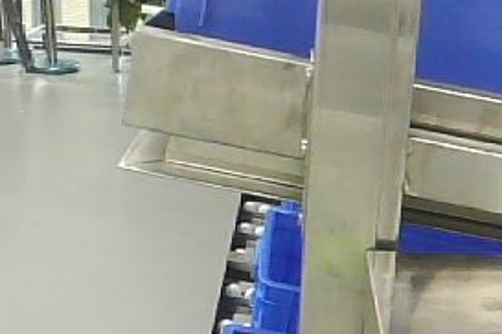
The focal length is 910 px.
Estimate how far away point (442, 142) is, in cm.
57.4
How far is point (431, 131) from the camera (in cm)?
58.6
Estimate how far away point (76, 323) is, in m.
1.99
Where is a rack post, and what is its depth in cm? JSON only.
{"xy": [366, 112], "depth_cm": 57.1}
